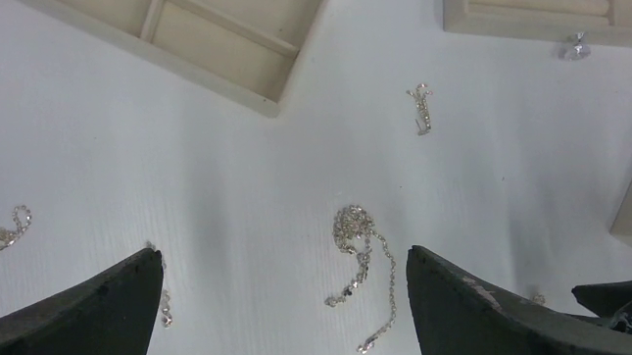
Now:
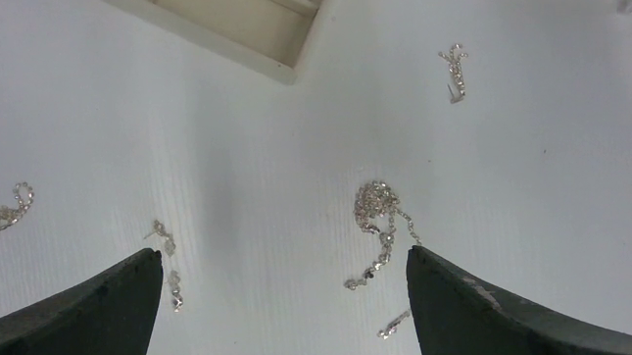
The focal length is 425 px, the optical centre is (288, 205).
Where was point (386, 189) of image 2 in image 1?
[362, 213]
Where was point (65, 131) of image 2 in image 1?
[64, 158]
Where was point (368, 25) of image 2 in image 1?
[344, 65]
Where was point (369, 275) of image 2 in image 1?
[348, 292]
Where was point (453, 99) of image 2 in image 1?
[420, 132]
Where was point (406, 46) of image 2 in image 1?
[377, 85]
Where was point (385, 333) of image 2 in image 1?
[364, 349]
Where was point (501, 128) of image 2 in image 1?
[463, 158]
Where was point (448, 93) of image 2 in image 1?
[415, 126]
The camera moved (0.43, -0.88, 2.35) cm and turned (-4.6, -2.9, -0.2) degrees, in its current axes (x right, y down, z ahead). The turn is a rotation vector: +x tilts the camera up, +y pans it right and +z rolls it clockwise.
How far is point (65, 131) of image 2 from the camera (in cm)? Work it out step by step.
In image 1: (64, 158)
Lens distortion: small
With the camera's turn undone = (64, 158) rotated by (4.6, 2.9, 0.2) degrees = (89, 124)
Shift in x = 89 - 65 = 24 px
Pixels from centre = 89 - 288 = -199 px
Depth = (focal length · move right - pixels from centre · move ahead) / shift = (425 · 0.43 - (-199) · 2.35) / 24 = (182.75 - (-467.65)) / 24 = 650.4 / 24 = 27.1 cm
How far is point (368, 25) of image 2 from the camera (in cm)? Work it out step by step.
In image 1: (344, 65)
Lens distortion: small
With the camera's turn undone = (344, 65) rotated by (4.6, 2.9, 0.2) degrees = (369, 25)
Shift in x = 369 - 368 = 1 px, too small to triangulate
Depth ≈ 29.3 cm
